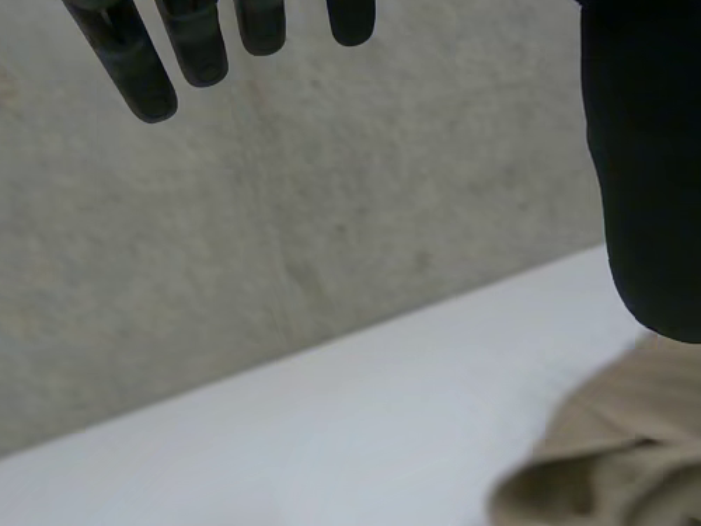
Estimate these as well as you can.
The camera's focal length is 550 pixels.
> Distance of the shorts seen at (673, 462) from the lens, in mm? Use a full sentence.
Along the camera's viewing axis, the shorts seen at (673, 462) is 293 mm out.
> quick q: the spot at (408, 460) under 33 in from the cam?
Yes
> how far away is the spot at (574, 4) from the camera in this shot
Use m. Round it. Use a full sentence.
The spot at (574, 4) has a depth from the camera of 0.88 m.
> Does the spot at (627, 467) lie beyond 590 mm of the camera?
No
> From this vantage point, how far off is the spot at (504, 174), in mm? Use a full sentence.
From the viewpoint of this photo, the spot at (504, 174) is 865 mm away.
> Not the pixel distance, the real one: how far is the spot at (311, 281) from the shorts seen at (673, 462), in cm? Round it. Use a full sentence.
As the crow flies, the spot at (311, 281) to the shorts seen at (673, 462) is 54 cm.
